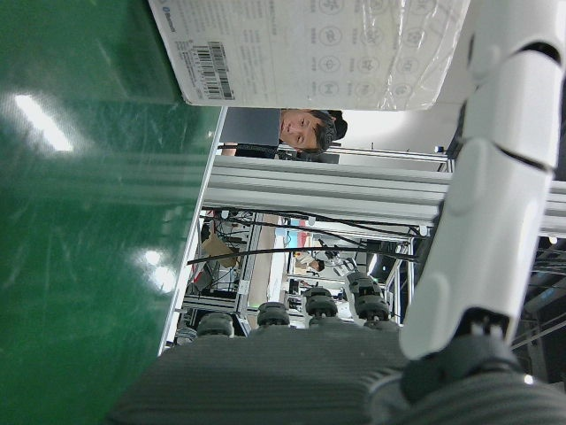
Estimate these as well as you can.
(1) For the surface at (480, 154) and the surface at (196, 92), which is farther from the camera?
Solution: surface at (196, 92)
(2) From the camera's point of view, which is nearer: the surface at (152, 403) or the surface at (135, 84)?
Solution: surface at (152, 403)
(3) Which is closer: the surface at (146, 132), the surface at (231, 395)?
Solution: surface at (231, 395)
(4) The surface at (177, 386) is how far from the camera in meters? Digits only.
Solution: 0.08
